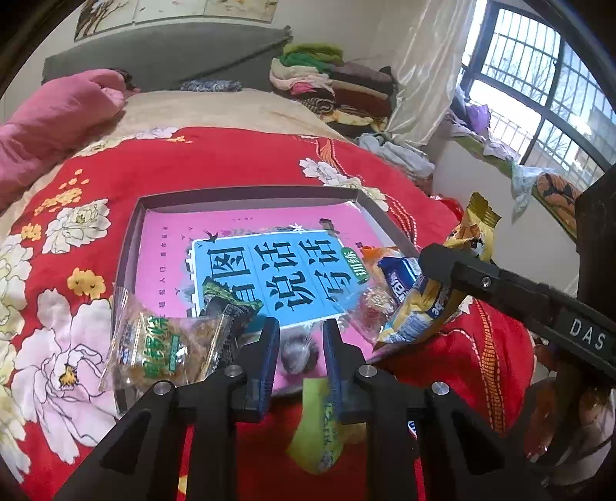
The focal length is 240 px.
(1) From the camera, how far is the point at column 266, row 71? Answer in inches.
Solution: 55.6in from the camera.
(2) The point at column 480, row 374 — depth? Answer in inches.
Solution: About 7.4in from the camera.
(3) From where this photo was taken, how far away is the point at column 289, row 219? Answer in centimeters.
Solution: 28.8cm, roughly.
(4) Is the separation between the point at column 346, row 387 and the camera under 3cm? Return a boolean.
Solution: false
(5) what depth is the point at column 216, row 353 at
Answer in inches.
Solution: I'd estimate 4.7in.
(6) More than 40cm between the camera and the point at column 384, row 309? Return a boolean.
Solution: false
